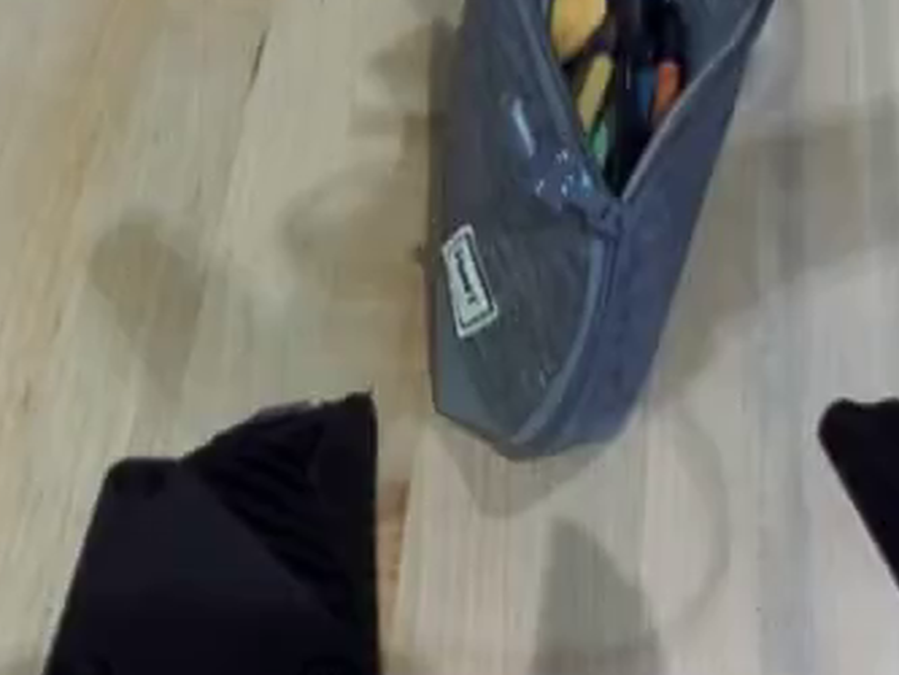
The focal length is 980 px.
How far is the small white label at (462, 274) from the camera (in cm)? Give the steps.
Physical size ≈ 3.6 cm
Edge pixels: (451, 237), (479, 327)
Size in pixels = √((479 − 451)² + (327 − 237)²) = 94 px
Distance = focal length × physical size ÷ size in pixels = 980 × 3.6 ÷ 94 = 37.5 cm
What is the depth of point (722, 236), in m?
0.43
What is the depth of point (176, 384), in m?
0.37
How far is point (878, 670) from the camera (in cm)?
36.9
